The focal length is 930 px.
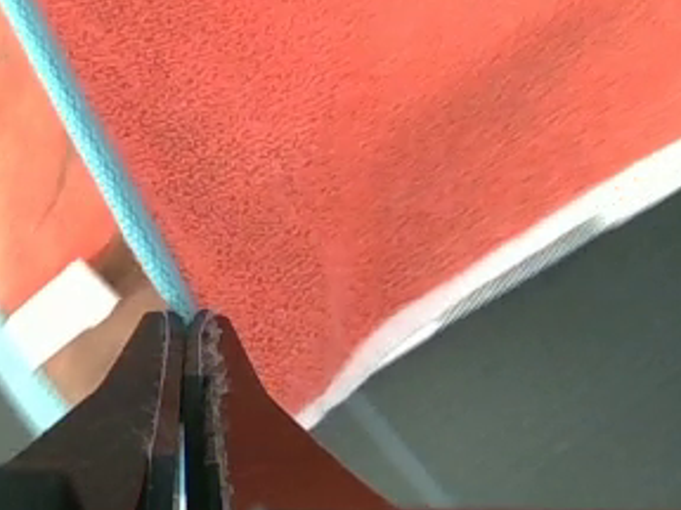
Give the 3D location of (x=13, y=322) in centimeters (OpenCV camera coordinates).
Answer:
(-9.4, 2.0, 25.7)

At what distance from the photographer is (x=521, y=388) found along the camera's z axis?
25.1 centimetres

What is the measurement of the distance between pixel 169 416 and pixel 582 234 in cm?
14.8

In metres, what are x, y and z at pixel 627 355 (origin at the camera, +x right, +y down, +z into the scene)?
(0.071, 0.025, 0.245)

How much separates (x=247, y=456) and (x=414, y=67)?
139 mm

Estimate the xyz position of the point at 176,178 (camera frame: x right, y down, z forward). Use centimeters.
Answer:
(-3.2, -1.5, 17.6)

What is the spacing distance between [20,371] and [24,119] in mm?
76

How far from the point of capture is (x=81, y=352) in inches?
9.99

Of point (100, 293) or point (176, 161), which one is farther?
point (100, 293)

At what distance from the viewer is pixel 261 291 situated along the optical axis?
0.591 ft

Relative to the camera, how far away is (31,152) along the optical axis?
243mm

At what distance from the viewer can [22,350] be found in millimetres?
261

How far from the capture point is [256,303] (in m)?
0.178

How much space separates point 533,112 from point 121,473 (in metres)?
0.156

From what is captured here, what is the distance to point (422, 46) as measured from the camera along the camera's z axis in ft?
0.687

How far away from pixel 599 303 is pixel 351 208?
0.262 feet

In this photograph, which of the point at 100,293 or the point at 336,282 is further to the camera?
the point at 100,293

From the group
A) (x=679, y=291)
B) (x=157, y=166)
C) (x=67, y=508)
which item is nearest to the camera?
(x=67, y=508)

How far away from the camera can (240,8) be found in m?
0.191

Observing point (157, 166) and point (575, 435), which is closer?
point (157, 166)

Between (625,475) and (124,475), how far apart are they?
0.198 meters

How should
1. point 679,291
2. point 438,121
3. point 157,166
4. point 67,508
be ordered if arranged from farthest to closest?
point 679,291, point 438,121, point 157,166, point 67,508

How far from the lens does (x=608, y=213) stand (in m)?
0.222
